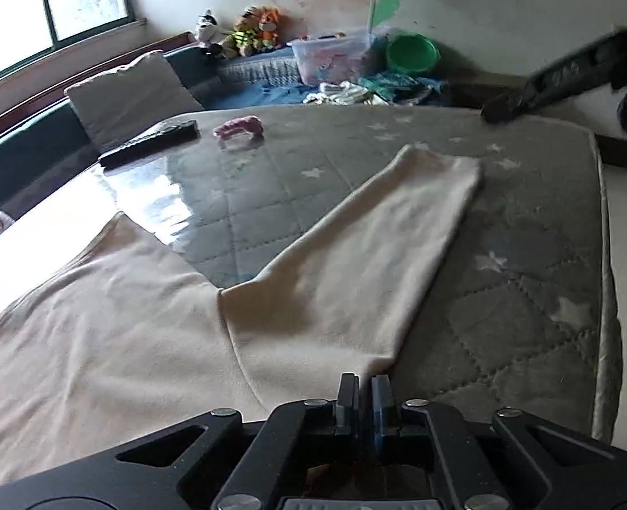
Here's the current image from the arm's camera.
Of the star-patterned grey mat at (520, 280) and the spot at (99, 179), which sits deeper in the scene?

The spot at (99, 179)

Is the distance from the camera to the spot at (563, 405) greater than the distance to the spot at (428, 248)? (yes/no)

No

Work out how far the spot at (556, 4) is from the camera's viewpoint. [millimeters]

1305 mm

depth check: the spot at (554, 207) beyond the spot at (592, 3)? (yes/no)

No

